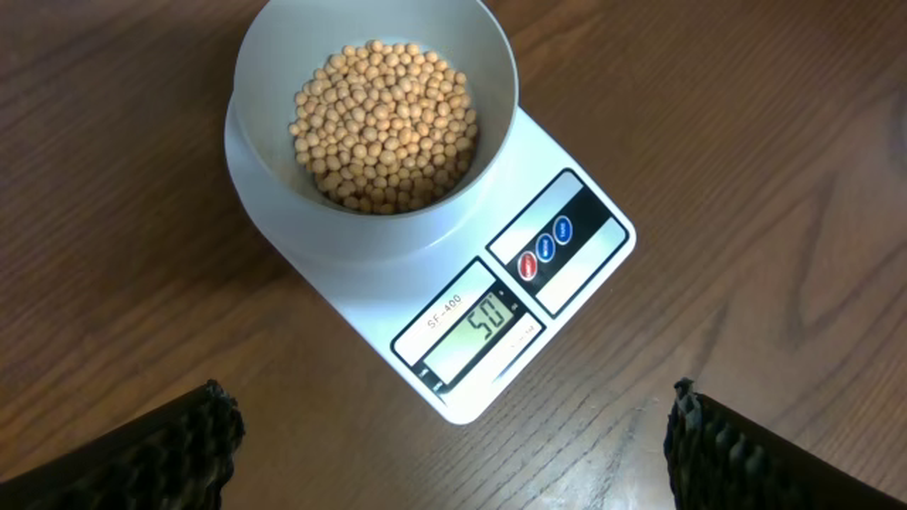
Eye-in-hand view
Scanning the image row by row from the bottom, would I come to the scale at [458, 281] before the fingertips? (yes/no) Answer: No
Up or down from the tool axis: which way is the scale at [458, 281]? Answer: Down
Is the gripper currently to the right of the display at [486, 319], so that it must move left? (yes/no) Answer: No
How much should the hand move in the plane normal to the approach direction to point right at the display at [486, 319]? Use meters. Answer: Right: 0.017 meters and down: 0.068 meters
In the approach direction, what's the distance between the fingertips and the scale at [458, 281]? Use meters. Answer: 0.146 meters
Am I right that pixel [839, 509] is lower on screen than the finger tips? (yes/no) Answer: Yes
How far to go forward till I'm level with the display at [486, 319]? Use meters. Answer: 0.137 meters
